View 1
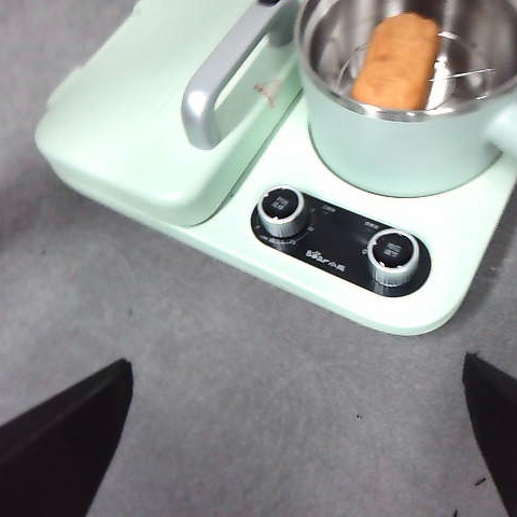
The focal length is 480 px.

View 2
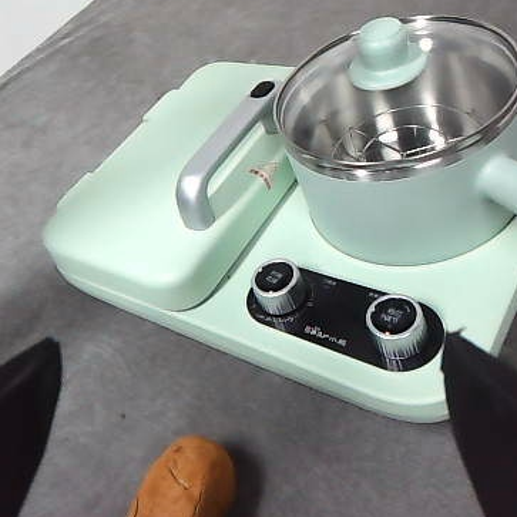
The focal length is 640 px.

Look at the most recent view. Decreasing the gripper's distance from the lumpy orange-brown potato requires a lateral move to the left.
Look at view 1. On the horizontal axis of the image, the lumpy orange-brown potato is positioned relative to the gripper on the right.
